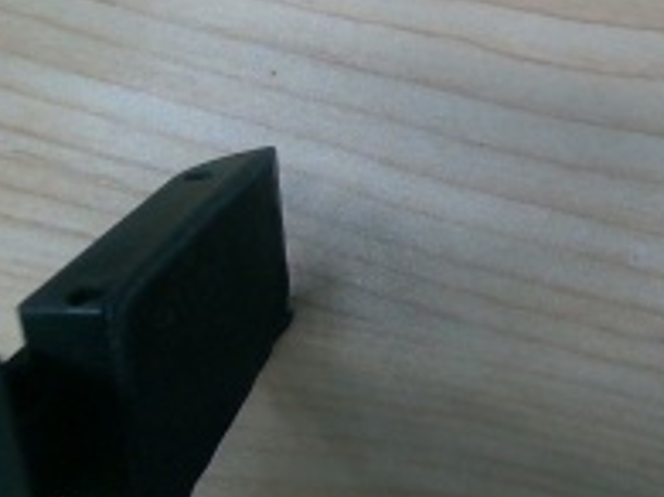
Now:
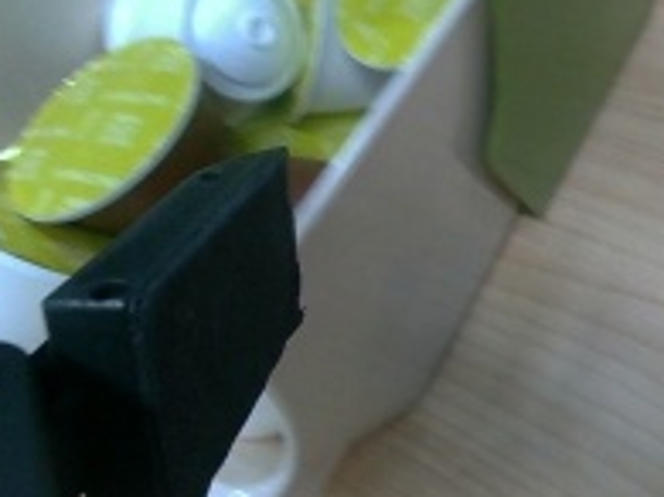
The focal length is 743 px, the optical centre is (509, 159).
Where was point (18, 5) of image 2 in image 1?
out of view
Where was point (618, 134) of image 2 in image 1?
out of view
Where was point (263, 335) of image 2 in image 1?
on the gripper
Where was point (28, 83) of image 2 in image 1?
out of view
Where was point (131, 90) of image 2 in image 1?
out of view
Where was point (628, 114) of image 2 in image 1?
out of view
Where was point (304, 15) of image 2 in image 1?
out of view
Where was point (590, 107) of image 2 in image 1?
out of view
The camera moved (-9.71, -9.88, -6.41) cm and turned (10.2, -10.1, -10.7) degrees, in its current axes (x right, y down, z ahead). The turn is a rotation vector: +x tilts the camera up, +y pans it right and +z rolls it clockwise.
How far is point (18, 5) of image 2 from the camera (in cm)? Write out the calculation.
Same point in image 1: out of view, so can't triangulate
Depth ≈ 20.2 cm
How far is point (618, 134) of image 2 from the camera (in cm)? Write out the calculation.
Same point in image 1: out of view, so can't triangulate
Depth ≈ 27.9 cm
